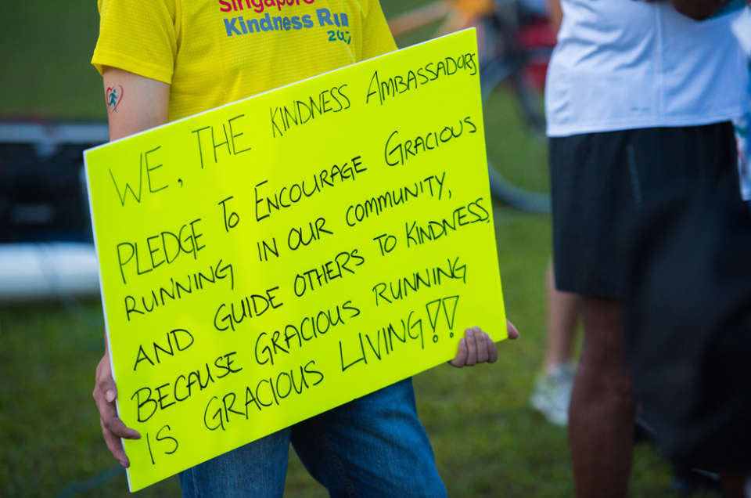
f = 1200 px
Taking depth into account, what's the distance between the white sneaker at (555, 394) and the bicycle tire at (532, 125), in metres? Approx. 2.097 metres.
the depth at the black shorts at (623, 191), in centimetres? Approx. 205.9 centimetres.
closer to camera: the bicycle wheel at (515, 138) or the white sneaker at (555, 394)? The white sneaker.
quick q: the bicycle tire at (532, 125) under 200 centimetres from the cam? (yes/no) No.
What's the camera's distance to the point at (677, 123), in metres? Approx. 2.046 metres.
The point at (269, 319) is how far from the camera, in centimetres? Approx. 175.5 centimetres.
